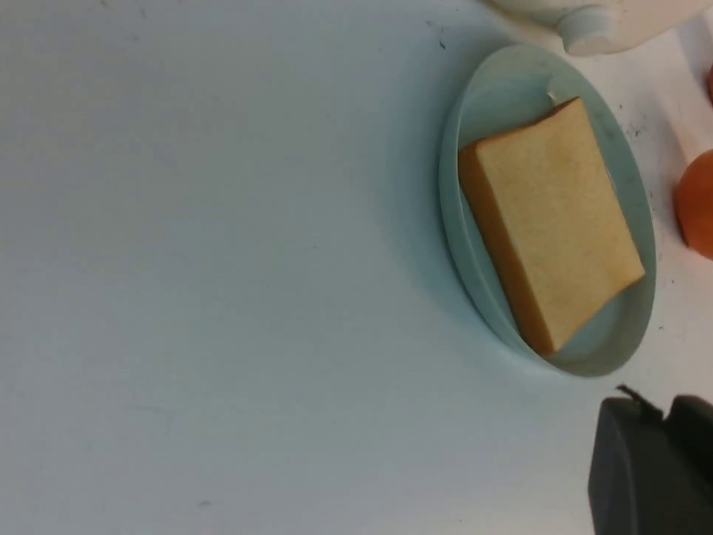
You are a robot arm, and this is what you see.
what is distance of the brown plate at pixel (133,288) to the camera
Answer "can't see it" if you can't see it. can't see it
